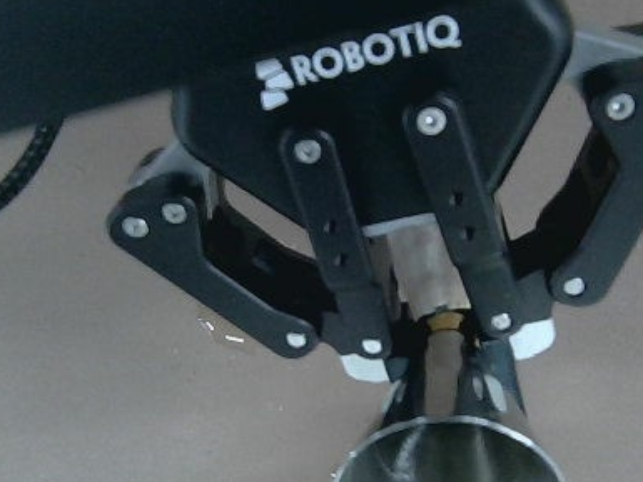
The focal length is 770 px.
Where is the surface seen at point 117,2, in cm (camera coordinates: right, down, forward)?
(-3.0, -3.5, 11.9)

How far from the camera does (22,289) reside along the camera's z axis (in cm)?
34.5

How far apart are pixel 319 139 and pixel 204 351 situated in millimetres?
212

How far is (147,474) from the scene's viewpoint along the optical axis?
0.338 metres

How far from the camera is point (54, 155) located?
0.342 meters

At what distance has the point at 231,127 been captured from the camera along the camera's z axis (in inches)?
5.68

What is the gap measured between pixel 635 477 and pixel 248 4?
0.864ft

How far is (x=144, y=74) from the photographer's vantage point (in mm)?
129

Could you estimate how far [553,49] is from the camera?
5.12 inches

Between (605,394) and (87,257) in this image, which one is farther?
(87,257)

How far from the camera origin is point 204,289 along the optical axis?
165 millimetres

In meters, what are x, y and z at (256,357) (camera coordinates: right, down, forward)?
(-0.028, 0.050, 0.329)

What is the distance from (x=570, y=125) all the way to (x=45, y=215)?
8.80 inches

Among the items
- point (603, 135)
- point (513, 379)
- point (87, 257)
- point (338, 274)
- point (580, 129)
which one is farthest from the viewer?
point (87, 257)

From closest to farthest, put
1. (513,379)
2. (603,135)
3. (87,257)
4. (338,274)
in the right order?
(603,135) < (338,274) < (513,379) < (87,257)

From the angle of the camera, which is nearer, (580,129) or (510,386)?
(510,386)

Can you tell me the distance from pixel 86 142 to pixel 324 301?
0.201 m

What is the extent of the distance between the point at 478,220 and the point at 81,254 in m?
0.238

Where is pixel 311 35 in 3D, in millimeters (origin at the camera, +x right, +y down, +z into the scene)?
(-2, -33, 127)

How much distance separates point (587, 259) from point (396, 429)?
51mm

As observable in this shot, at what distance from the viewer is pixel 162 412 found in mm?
336

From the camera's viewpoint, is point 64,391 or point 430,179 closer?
point 430,179

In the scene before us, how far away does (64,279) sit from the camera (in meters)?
0.342
